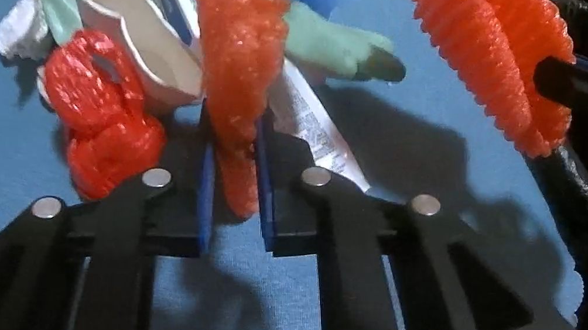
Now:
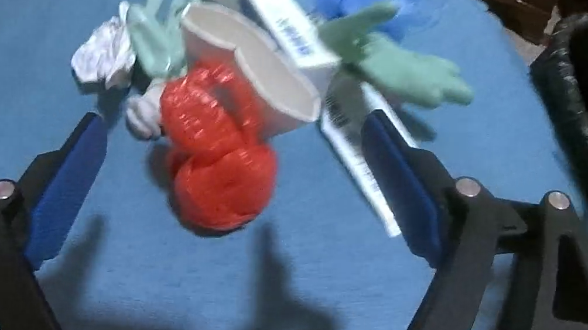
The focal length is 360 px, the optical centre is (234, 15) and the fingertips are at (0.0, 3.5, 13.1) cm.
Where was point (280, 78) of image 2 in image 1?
[166, 48]
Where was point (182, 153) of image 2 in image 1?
[66, 123]
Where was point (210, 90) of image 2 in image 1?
[89, 60]
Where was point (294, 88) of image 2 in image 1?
[179, 59]
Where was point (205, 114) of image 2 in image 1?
[82, 85]
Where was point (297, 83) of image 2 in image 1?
[184, 54]
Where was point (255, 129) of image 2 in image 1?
[138, 102]
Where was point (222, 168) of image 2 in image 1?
[100, 143]
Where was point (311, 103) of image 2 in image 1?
[198, 76]
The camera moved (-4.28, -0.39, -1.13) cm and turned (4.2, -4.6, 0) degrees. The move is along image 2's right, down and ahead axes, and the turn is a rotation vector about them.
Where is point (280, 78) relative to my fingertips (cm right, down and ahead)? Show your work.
Match in image 1: (166, 48)
Lens distortion: small
Without the rotation = (166, 48) rotated by (-4.2, 4.6, 0) degrees = (195, 74)
Shift in x = 195 - 280 = -85 px
Pixels from centre = 195 - 234 = -39 px
Depth = (focal length * move right - pixels from centre * move ahead) / shift = (360 * (-4.28) - (-39) * (-1.13)) / (-85) = (-1540.8 - 44.07) / (-85) = -1584.87 / (-85) = 18.6 cm
Right of the camera = (x - centre x) * depth / focal length = (280 - 234) * 18.6 / 360 = 2.4 cm
Down from the camera = (y - centre y) * depth / focal length = (78 - 15) * 18.6 / 360 = 3.3 cm
From the fingertips = (right, down, depth) - fingertips = (2.4, 3.3, 18.6) - (0.0, 3.5, 13.1) = (2.4, -0.2, 5.5) cm
Between the fingers? no
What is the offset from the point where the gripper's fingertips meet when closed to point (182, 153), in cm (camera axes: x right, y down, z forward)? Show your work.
Match in image 1: (66, 123)
Lens distortion: too large to triangulate
Depth ~ 16.8 cm
Right of the camera ~ -2.6 cm
Down from the camera ~ 6.8 cm
From the fingertips = (right, down, depth) - fingertips = (-2.6, 6.8, 16.8) - (0.0, 3.5, 13.1) = (-2.6, 3.3, 3.7) cm
Between the fingers? no
